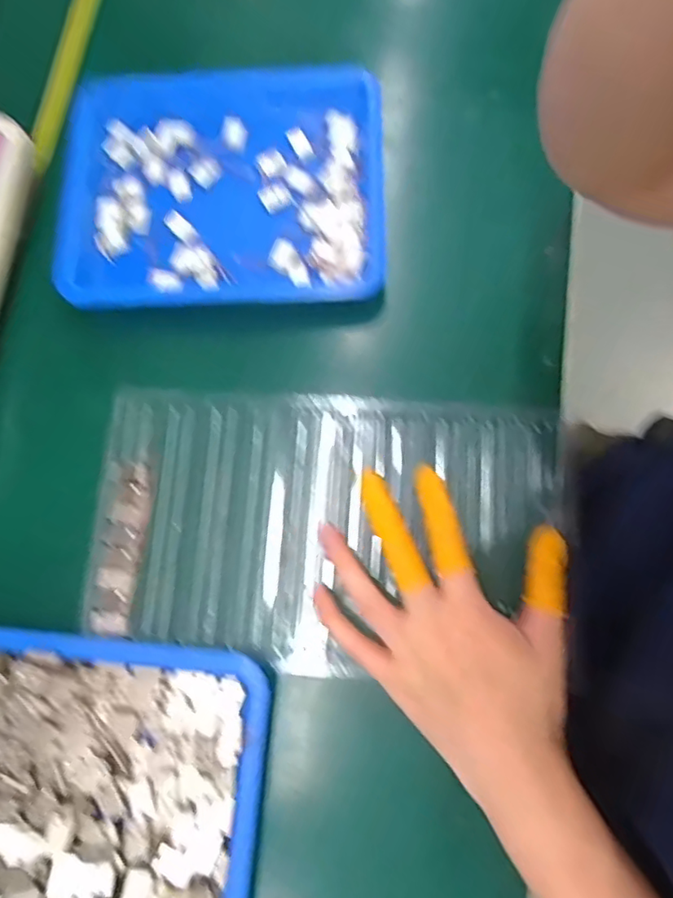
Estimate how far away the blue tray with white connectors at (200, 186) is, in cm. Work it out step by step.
Opposite edges: (61, 186), (384, 186)
True size ≈ 22.5 cm
Size in the image = 384 − 61 = 323 px
Focal length ≈ 580 px
Depth = focal length × true size ÷ size in the image = 580 × 22.5 ÷ 323 = 40.4 cm
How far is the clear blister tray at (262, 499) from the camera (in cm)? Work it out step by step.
Opposite edges: (101, 484), (550, 515)
True size ≈ 27.6 cm
Size in the image = √((550 − 101)² + (515 − 484)²) = 450 px
Depth = focal length × true size ÷ size in the image = 580 × 27.6 ÷ 450 = 35.6 cm
